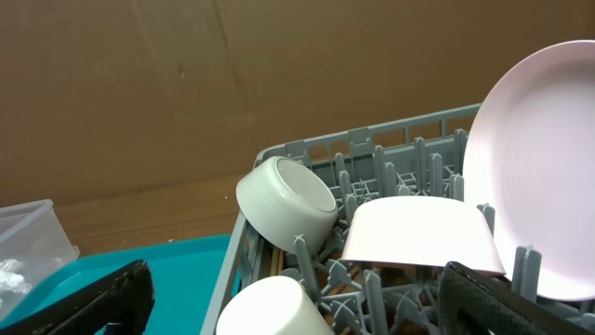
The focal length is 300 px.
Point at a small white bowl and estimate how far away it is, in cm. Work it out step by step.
Position in the image: (285, 199)
Opposite edges: (253, 169), (324, 240)
Size in the image = √((324 - 253)² + (240 - 169)²) = 100 px
Actual size ≈ 10.3 cm
Distance = focal length × actual size / size in the image = 300 × 10.3 / 100 = 30.9 cm
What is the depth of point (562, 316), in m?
0.21
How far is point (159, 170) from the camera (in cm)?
66.9
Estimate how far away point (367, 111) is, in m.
0.58
